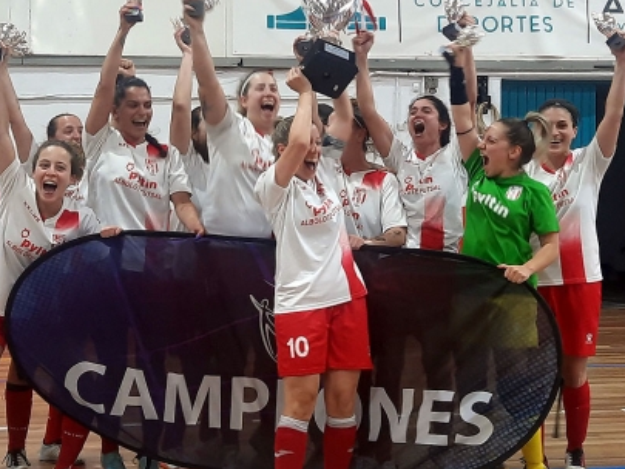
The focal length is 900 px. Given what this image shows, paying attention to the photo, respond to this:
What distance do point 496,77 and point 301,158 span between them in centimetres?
872

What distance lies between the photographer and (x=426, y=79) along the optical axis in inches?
451

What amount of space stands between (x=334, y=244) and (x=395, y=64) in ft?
26.6

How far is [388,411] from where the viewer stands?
3877 mm

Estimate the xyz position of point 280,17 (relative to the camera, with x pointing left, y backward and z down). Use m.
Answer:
(0.40, -11.03, -2.66)

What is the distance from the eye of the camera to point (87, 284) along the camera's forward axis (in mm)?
3937

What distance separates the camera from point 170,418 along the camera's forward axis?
3959 mm

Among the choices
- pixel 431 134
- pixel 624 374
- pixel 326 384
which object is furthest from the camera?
pixel 624 374

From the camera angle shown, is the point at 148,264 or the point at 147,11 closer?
the point at 148,264

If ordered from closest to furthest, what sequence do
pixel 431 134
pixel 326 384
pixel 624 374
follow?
pixel 326 384, pixel 431 134, pixel 624 374

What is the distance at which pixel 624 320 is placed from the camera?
35.1ft

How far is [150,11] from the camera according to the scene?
10.9 m

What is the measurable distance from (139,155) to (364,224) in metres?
1.12

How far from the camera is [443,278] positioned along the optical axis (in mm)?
3820

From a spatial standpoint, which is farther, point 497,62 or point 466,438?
point 497,62

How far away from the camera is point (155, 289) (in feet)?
13.0

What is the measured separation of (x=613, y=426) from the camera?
537 centimetres

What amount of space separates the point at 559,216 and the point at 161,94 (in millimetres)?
7694

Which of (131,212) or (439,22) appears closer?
(131,212)

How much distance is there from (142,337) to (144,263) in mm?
333

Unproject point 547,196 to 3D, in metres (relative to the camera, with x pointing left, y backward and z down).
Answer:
(-0.98, -3.79, -0.16)

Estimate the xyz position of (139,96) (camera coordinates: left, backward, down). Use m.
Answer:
(0.82, -4.25, -0.66)

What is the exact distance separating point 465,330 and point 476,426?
0.41 meters
